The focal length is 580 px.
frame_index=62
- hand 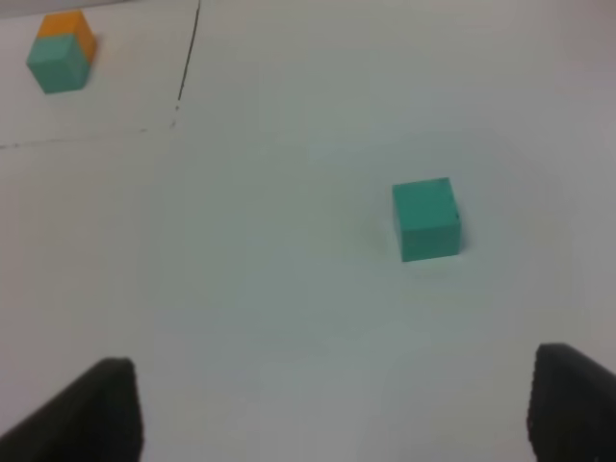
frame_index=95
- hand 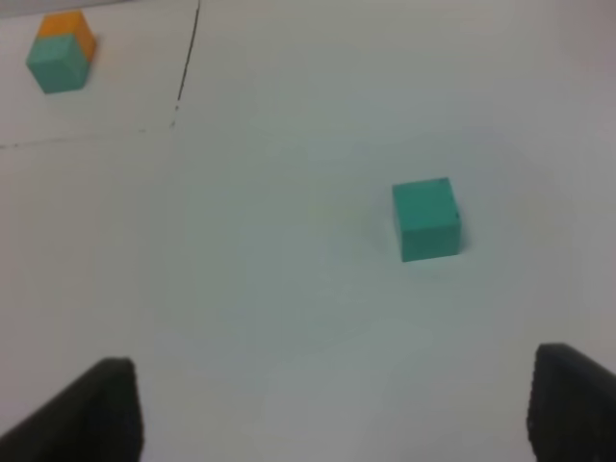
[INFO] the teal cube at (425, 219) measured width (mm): 42
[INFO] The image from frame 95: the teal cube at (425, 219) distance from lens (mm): 395
